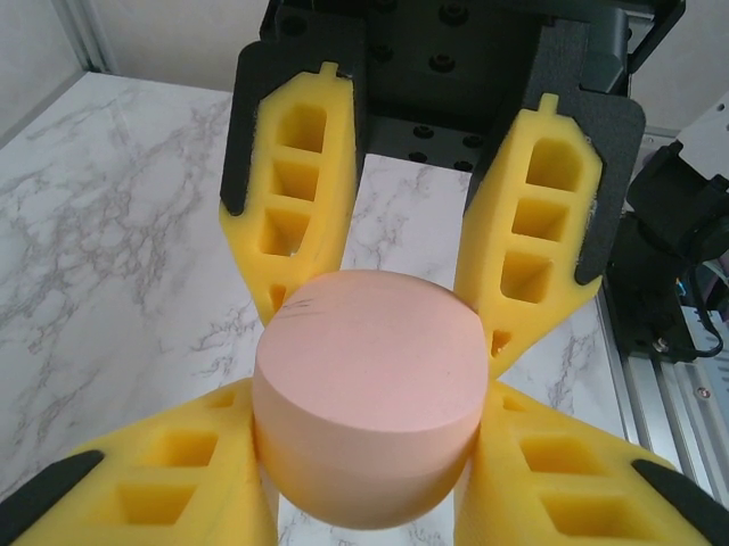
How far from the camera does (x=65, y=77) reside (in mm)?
682

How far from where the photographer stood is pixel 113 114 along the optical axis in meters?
0.605

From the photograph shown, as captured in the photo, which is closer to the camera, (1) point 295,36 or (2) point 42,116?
(1) point 295,36

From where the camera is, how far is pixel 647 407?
1.260ft

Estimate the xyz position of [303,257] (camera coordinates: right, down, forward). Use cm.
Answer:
(-1.2, -0.3, 9.7)

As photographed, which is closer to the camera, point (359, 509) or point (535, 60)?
point (359, 509)

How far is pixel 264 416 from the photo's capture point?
66mm

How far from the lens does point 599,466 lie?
61mm

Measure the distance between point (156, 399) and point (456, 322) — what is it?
344 mm

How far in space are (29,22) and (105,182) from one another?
0.965ft

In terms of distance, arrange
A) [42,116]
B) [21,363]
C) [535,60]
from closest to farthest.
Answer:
[535,60]
[21,363]
[42,116]

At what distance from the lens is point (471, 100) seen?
4.94 inches

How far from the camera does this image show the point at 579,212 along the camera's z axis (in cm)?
9.3

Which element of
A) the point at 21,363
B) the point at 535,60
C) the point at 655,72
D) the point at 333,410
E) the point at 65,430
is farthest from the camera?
the point at 655,72

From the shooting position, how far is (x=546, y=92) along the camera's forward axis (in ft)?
0.301

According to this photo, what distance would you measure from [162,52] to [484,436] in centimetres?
81.4

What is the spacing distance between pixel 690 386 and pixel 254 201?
1.507 feet

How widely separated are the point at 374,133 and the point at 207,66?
0.683m

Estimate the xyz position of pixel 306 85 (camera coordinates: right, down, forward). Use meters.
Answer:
(-0.012, -0.040, 0.096)

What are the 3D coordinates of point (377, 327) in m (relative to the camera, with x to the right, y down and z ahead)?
(0.003, 0.010, 0.080)

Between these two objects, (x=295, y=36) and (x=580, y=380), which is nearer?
(x=295, y=36)

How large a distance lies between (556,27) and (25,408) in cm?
42.8

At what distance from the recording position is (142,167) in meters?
0.538
